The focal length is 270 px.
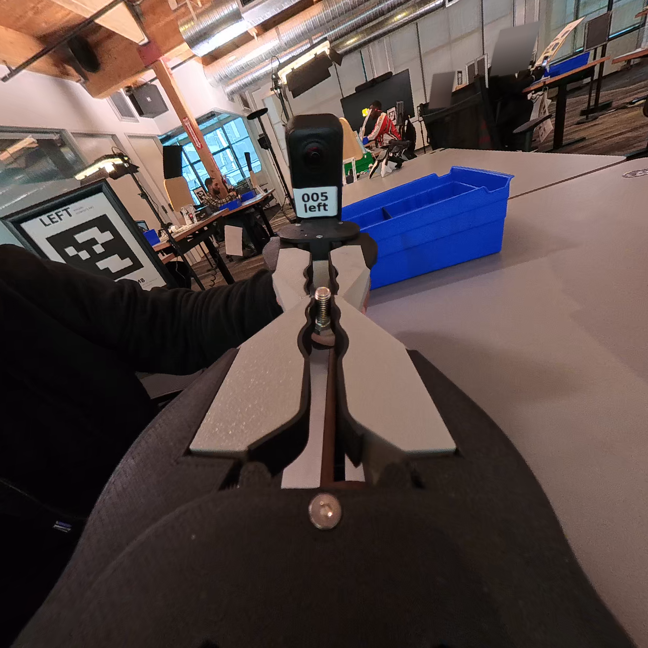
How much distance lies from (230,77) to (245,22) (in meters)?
1.756

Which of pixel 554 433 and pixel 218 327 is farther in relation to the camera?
pixel 218 327

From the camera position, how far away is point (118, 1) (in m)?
2.852

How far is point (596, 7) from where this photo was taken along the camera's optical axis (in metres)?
4.484

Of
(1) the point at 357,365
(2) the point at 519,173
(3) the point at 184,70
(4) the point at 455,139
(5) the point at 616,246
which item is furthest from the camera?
(3) the point at 184,70

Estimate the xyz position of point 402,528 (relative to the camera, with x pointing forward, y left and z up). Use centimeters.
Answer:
(4.7, -1.4, -3.6)

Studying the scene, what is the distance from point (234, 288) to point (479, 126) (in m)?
1.859

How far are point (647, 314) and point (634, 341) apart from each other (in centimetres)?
4.1

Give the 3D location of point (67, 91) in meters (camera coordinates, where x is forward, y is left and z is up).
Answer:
(3.713, 3.500, 3.178)

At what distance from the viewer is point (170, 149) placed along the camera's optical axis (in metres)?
2.091

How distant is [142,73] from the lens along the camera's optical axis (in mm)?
3902

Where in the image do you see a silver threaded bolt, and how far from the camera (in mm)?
(322, 306), 135 mm

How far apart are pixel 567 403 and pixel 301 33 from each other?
6.450 m

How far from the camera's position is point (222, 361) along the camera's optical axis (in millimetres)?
90

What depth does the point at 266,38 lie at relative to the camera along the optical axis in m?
4.476

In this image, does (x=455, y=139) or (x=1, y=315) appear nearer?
(x=1, y=315)

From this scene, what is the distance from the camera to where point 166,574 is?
4.2 cm

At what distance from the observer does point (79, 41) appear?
11.613 ft
